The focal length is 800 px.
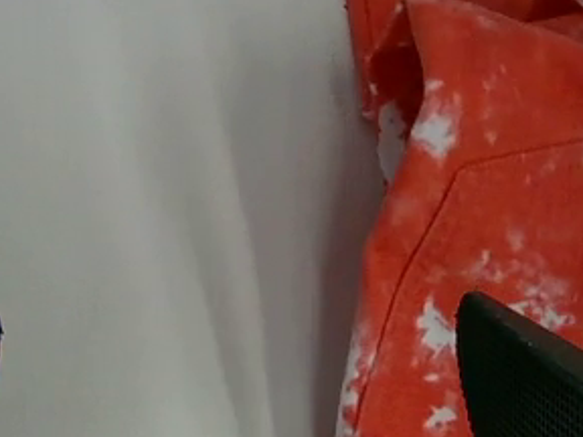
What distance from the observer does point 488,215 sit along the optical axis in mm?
330

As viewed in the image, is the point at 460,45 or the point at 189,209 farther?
the point at 189,209

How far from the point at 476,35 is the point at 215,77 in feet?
0.439

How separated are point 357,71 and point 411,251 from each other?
0.493 feet

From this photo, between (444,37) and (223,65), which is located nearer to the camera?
(444,37)

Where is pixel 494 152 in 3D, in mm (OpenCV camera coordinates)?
(82, -27, 328)

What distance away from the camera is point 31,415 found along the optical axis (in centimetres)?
31.5

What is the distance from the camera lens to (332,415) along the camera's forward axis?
1.234 ft

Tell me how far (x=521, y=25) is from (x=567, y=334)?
0.131 metres

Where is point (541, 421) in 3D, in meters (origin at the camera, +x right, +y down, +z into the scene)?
(0.034, 0.028, 0.110)

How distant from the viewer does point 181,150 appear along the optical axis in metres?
0.380

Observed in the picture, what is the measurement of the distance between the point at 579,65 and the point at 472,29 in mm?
46

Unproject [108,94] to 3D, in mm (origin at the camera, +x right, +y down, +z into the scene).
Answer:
(-87, -59, 371)

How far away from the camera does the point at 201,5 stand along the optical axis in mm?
409

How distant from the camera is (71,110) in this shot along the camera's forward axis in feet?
1.183

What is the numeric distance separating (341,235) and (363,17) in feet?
0.423

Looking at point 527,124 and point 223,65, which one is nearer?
point 527,124

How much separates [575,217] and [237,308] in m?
0.152

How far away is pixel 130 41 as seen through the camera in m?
0.385

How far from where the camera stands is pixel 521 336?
0.121m

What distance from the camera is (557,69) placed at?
0.331 metres
